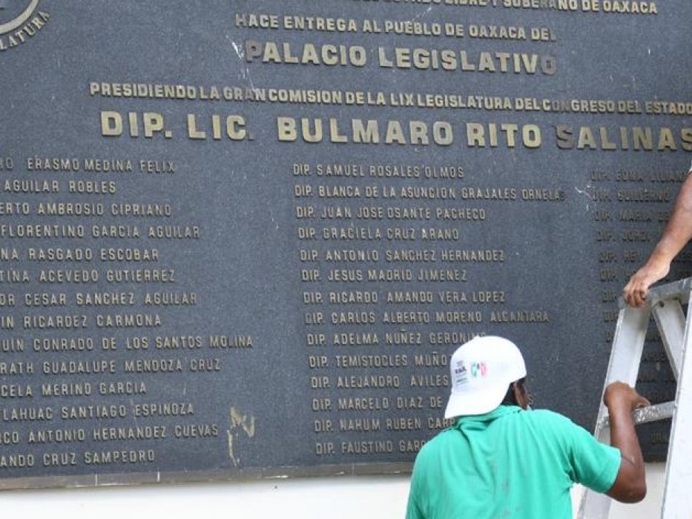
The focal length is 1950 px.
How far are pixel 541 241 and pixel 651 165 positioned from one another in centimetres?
56

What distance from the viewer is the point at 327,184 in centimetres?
669

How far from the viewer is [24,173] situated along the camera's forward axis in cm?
638

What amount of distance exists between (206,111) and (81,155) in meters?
0.46

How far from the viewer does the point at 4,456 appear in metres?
6.17

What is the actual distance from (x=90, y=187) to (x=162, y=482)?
0.99 metres

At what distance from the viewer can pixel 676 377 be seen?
6.59 m

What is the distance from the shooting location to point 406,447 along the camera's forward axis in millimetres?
6600

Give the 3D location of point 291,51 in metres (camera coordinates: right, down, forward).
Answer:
(-0.19, -0.72, 6.76)

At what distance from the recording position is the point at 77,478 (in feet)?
20.3

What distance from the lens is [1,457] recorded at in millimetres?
6170

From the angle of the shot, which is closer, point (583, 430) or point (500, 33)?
point (583, 430)

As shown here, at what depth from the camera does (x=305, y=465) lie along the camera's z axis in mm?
6453

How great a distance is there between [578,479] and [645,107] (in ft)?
6.94

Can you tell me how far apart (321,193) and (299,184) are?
0.27 feet

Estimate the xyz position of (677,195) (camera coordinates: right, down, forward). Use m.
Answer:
(1.21, -0.23, 7.05)

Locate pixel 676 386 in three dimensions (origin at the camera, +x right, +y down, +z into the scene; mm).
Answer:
(1096, 422, 6417)

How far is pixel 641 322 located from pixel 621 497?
42.9 inches

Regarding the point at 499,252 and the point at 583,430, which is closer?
the point at 583,430

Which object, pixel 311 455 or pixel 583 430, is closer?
pixel 583 430

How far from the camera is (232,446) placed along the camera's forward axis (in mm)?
6379
